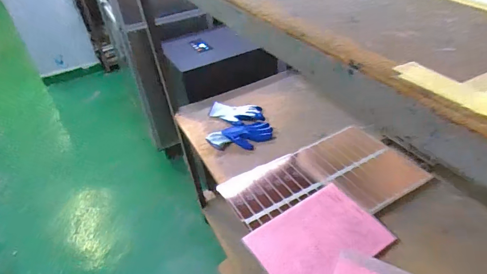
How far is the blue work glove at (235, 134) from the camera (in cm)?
113.9
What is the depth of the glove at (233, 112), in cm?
122.6
